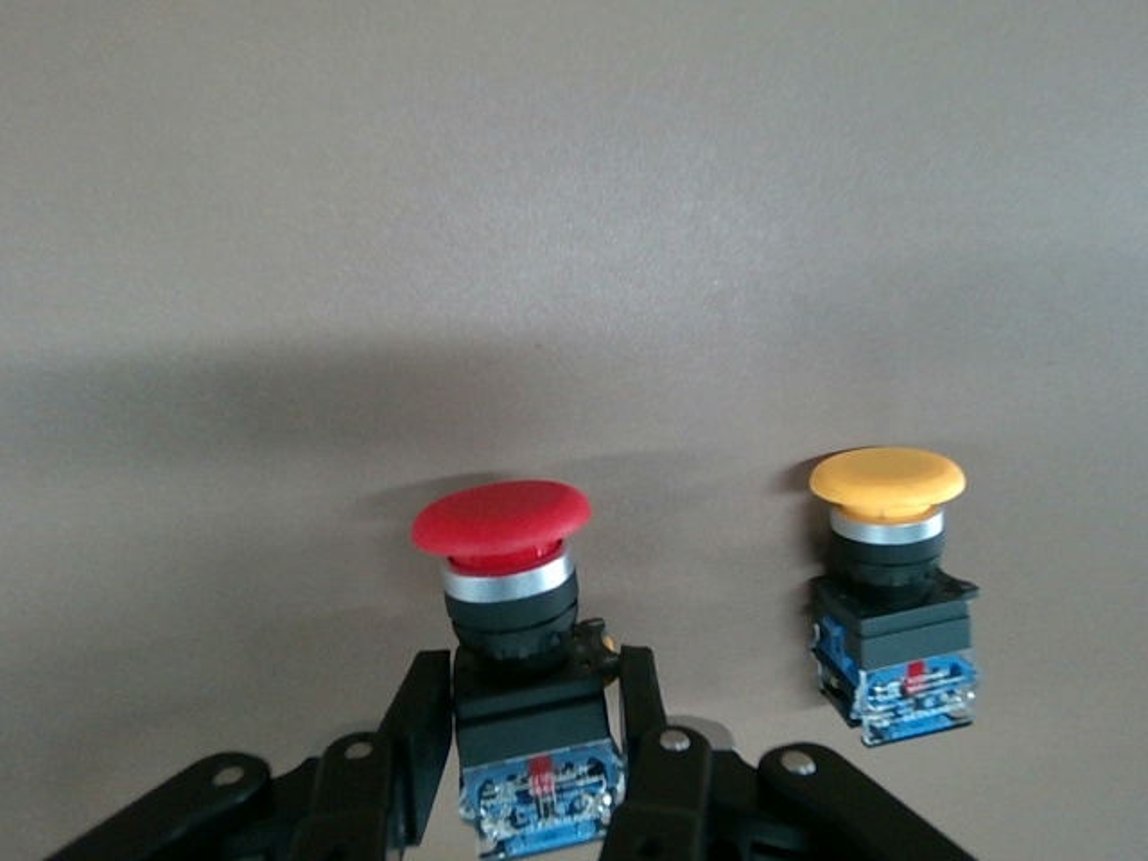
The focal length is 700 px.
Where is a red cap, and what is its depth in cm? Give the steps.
Pixel: (504, 528)
Edge pixels: (414, 543), (591, 513)
Size in the image = sqrt((591 - 414)^2 + (543 - 513)^2) = 180 px
Physical size ≈ 4.0 cm
Distance = focal length * physical size / size in the image = 700 * 4.0 / 180 = 15.6 cm
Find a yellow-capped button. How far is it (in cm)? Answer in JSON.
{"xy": [883, 485], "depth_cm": 17.5}
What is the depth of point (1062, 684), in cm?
22.3
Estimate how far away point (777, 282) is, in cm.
19.0
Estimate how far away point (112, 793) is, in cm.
19.0
